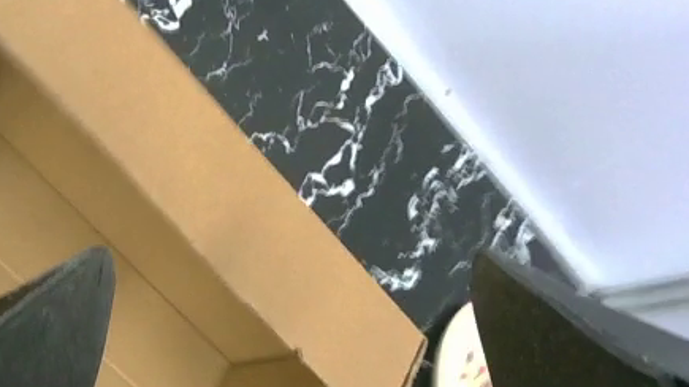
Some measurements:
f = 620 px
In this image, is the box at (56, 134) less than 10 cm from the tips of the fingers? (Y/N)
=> N
